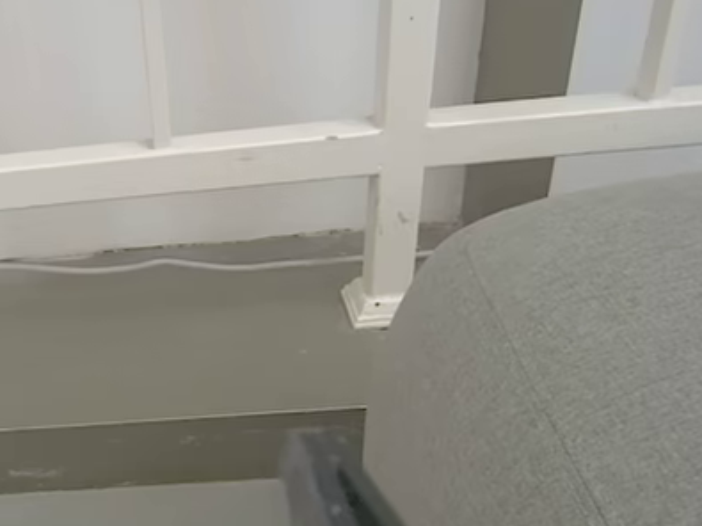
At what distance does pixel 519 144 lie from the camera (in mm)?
817

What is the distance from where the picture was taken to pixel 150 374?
0.776m

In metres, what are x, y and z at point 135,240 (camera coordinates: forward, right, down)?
(1.014, -0.244, -0.029)

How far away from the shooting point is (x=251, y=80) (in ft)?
3.281

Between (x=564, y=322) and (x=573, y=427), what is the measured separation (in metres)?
0.061

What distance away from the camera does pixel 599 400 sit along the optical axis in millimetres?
353

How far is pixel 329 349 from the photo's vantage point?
823 mm

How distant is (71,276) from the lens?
941 millimetres

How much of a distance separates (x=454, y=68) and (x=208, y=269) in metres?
0.346

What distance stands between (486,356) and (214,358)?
17.07 inches

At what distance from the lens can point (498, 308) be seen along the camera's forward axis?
42.6 cm

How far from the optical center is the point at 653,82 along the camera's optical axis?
825mm

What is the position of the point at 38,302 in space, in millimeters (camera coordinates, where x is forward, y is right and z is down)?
(889, -323, 38)

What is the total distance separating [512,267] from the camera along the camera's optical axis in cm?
44.4

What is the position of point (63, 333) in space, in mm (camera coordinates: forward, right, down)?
(836, -278, 66)
